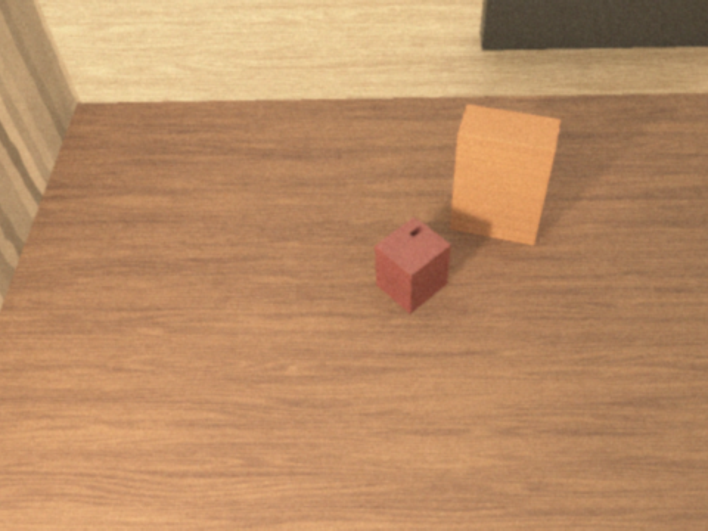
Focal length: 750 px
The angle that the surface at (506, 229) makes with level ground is 90 deg.
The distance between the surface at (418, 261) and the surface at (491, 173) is 14 centimeters.
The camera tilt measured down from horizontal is 52 deg.
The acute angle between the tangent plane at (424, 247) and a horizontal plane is 0 deg.
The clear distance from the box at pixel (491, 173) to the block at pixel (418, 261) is 6 centimeters.
